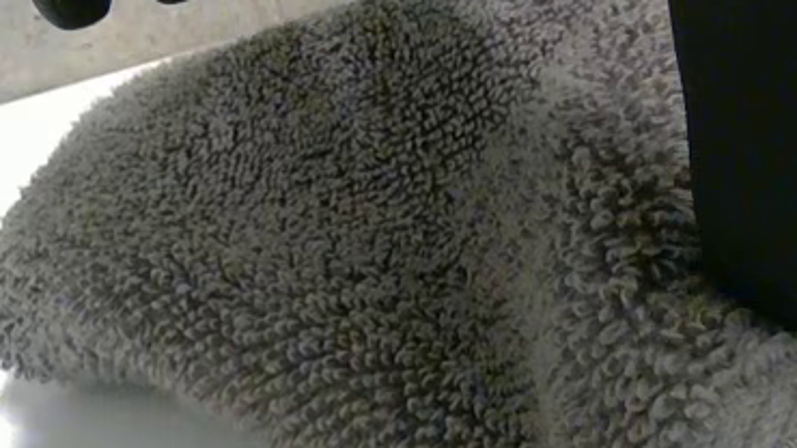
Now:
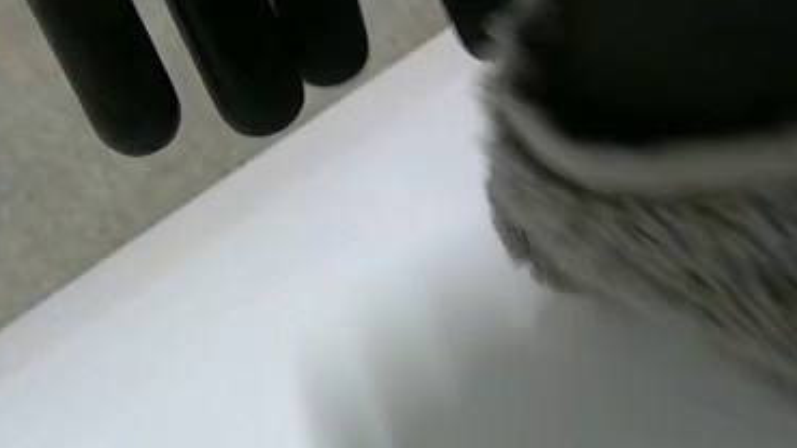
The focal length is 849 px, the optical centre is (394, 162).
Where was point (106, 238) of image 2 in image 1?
out of view
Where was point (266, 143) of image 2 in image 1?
out of view
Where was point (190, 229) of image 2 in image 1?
out of view
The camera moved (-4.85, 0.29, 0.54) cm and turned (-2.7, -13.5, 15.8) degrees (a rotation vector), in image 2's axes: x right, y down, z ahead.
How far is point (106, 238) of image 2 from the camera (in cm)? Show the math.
In image 1: out of view, so can't triangulate
Depth by eye: about 61.3 cm
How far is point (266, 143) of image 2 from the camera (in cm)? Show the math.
In image 1: out of view, so can't triangulate
Depth by eye: about 61.5 cm
